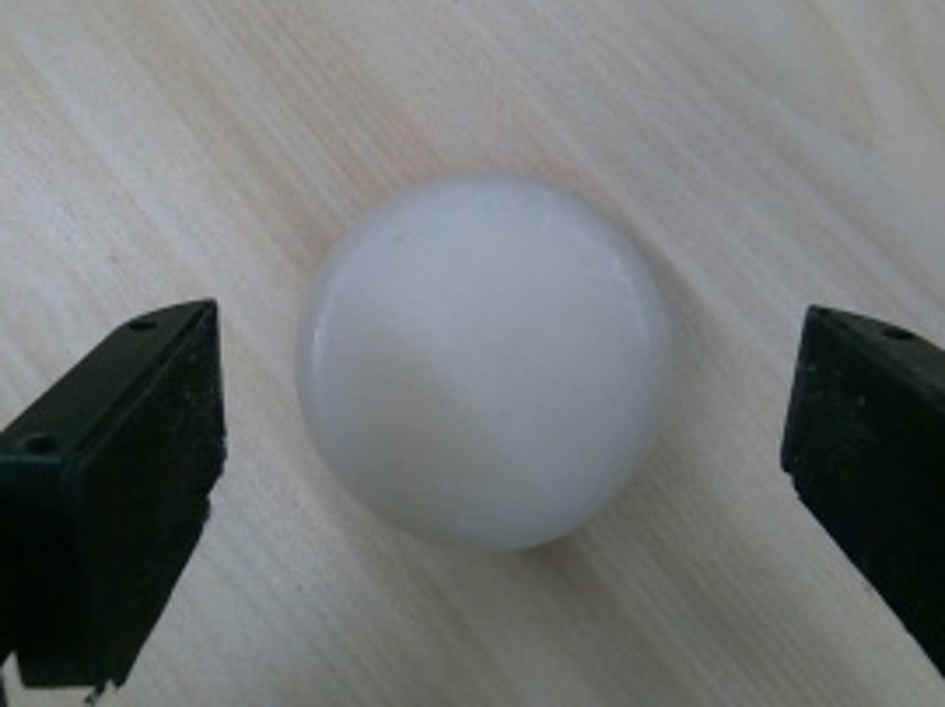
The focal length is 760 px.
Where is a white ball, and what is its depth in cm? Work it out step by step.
Pixel: (484, 355)
Edges: (354, 494), (616, 232)
Apparent size = √((616 − 354)² + (494 − 232)²) = 371 px
Physical size ≈ 6.3 cm
Depth = focal length × physical size ÷ apparent size = 760 × 6.3 ÷ 371 = 12.9 cm
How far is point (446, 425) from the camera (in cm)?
12.6
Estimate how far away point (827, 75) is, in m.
0.163
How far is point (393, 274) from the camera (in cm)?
12.8
